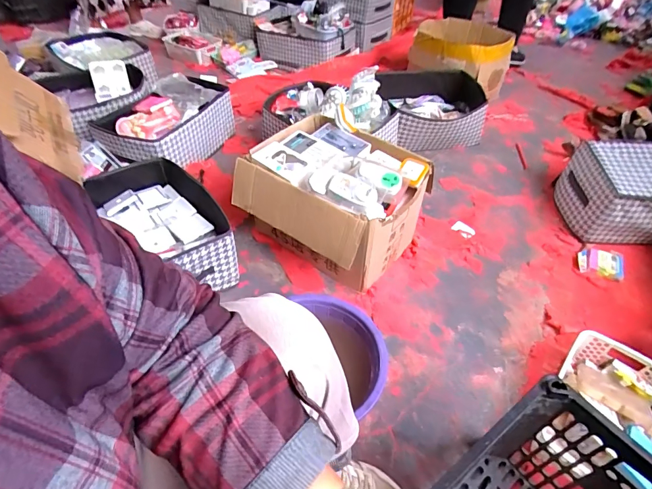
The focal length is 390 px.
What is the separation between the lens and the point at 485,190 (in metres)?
1.332

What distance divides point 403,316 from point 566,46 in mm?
2128

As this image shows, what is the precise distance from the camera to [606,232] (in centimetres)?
111.7

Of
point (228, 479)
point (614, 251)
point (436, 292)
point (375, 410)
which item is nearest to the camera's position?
point (228, 479)

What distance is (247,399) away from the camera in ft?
0.891

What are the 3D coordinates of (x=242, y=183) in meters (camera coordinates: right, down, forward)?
(-0.205, -0.150, 0.946)

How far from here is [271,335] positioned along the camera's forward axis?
35.1cm

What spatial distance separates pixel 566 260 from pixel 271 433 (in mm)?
1099

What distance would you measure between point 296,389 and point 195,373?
80mm

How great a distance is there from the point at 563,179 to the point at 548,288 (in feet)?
1.396

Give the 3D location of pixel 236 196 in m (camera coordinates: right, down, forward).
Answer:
(-0.229, -0.123, 0.979)

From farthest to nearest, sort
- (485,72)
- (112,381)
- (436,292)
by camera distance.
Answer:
(485,72), (436,292), (112,381)

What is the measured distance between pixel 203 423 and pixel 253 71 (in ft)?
7.014

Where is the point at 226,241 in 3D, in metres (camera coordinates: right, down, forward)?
(-0.230, -0.007, 0.894)

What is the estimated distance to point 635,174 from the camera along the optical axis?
1069 mm

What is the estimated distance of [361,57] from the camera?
1977mm

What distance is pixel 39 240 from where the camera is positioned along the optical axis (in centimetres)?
17.4

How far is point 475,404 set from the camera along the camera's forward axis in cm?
77.0

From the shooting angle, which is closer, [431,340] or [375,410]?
[375,410]

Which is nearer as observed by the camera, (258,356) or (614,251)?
(258,356)

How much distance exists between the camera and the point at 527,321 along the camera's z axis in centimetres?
95.2

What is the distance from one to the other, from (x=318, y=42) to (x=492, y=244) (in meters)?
1.383
